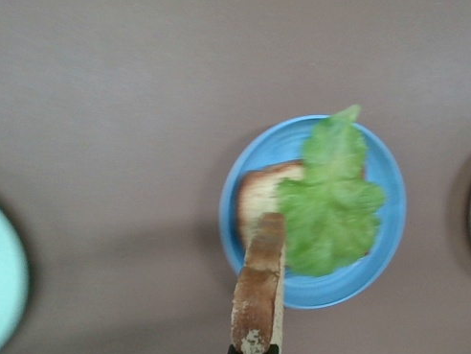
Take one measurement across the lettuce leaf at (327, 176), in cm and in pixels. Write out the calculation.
Actual span ≈ 14.9 cm
Edges: (320, 121), (340, 266)
Span in the image = √((340 - 320)² + (266 - 121)²) = 146 px
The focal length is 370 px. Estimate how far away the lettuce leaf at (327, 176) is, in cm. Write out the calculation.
Distance from the camera = focal length × actual span / span in the image = 370 × 14.9 / 146 = 37.8 cm
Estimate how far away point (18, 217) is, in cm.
32.2
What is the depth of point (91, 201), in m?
0.338
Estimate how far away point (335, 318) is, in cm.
43.6
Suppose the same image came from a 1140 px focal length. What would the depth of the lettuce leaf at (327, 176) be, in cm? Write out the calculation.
Distance from the camera = focal length × actual span / span in the image = 1140 × 14.9 / 146 = 116.3 cm
